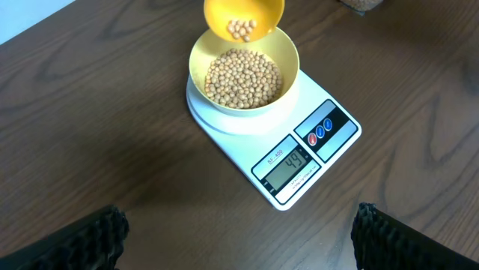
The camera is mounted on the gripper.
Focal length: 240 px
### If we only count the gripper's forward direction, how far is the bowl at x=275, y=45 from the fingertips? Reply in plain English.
The bowl at x=275, y=45: 240 millimeters.

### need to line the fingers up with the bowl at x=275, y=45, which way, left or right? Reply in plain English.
Easy: right.

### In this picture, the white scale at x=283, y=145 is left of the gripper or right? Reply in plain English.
Right.

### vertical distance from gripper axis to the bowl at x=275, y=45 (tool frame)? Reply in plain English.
A correction of 41 millimeters up.

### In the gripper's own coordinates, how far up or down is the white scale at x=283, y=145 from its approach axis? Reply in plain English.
It's 67 millimeters down in the gripper's frame.

